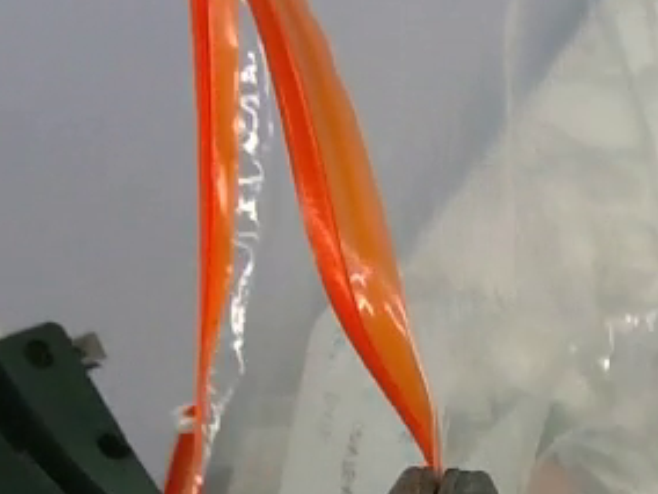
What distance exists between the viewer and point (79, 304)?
0.73m

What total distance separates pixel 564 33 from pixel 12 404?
2.370 feet

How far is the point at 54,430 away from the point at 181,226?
0.51 meters

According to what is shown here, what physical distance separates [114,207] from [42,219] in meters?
0.05

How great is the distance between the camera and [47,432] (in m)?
0.25

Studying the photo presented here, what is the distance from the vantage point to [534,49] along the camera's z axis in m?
0.85

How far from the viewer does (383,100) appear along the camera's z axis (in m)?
0.80

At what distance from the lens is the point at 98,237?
0.72 meters

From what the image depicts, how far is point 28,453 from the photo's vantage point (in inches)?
9.86

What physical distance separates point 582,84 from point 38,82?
428mm

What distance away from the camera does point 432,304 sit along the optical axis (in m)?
0.77

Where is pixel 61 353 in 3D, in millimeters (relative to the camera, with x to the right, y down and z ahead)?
(-73, 30, 265)

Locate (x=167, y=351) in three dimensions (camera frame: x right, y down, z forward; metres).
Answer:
(-0.131, 0.088, 0.780)

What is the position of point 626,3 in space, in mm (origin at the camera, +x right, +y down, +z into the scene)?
(263, -215, 807)

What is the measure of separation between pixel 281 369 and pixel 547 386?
0.907 ft

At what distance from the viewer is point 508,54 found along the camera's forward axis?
2.713ft

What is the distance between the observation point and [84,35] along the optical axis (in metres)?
0.68
